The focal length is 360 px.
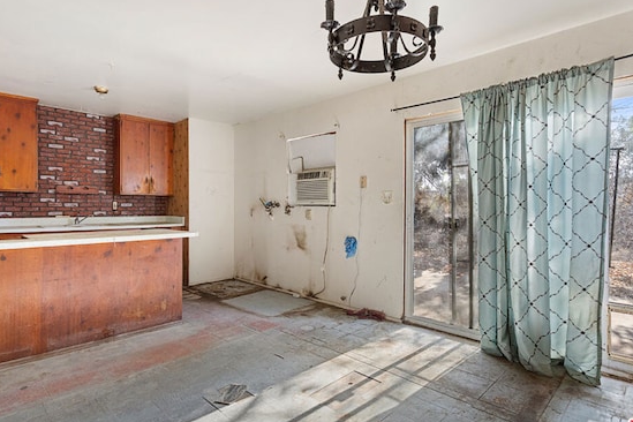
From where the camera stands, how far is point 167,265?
3.64 meters

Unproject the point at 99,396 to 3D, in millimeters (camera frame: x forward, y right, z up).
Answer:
(2265, -1388, -1185)

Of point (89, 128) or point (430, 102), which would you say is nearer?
point (430, 102)

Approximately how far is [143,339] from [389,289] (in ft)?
7.96

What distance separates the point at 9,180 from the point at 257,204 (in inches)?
119

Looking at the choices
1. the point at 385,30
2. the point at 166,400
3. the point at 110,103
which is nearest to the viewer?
the point at 385,30

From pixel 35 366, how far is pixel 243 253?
3.26 metres

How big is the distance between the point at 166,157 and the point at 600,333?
554 centimetres

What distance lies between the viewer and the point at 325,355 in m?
2.90

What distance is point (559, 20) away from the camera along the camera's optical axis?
8.36 feet

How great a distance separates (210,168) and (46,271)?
9.89 ft

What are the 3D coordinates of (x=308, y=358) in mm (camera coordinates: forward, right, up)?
(2853, -65, -1176)

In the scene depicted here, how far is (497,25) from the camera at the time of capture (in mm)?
2626

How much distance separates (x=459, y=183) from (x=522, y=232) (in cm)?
78

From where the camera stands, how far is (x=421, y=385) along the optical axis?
8.01 feet

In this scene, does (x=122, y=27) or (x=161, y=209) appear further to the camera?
(x=161, y=209)

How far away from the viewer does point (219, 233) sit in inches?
226

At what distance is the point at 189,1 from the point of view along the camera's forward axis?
7.53 feet

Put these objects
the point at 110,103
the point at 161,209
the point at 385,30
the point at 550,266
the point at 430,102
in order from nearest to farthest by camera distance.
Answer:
the point at 385,30
the point at 550,266
the point at 430,102
the point at 110,103
the point at 161,209

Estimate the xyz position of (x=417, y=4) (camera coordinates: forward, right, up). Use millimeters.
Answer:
(2321, 655, 1337)

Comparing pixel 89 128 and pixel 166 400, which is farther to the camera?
pixel 89 128

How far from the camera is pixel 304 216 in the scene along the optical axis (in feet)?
15.6

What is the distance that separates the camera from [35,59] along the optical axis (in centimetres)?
316
